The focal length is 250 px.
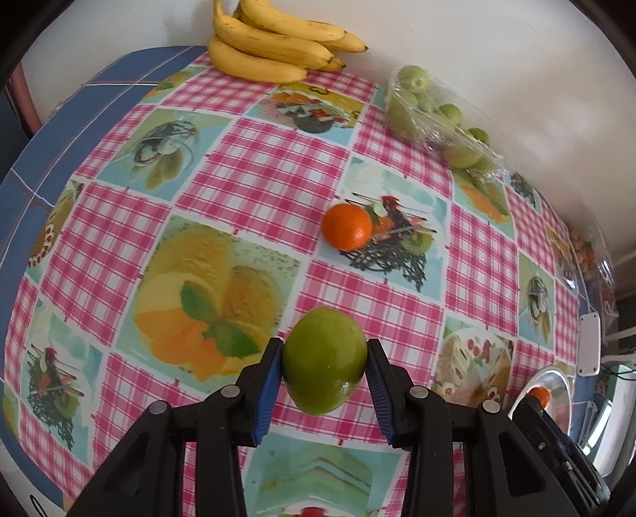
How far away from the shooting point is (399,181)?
0.771 ft

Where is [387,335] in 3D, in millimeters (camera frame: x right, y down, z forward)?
(53, 58, 177)

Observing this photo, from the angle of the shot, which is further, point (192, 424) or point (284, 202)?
point (284, 202)

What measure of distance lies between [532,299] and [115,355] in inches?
17.41

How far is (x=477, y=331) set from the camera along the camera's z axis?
7.66 inches

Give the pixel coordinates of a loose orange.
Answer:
[346, 227]

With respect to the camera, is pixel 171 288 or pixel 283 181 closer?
pixel 171 288

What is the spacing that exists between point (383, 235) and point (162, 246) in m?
0.183

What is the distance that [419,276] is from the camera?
0.202 meters

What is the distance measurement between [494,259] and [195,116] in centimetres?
37.2

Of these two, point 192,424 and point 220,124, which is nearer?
point 192,424

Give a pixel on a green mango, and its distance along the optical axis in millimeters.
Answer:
[324, 360], 93 millimeters

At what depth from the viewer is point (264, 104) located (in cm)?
24.3

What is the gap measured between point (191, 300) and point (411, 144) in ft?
0.946

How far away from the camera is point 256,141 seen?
21.8cm

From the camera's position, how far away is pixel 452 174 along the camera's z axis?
26.4cm

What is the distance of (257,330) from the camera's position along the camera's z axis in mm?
160

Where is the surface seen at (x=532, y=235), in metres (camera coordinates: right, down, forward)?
(0.329, -0.044, 0.275)

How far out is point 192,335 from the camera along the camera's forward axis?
14.9 centimetres
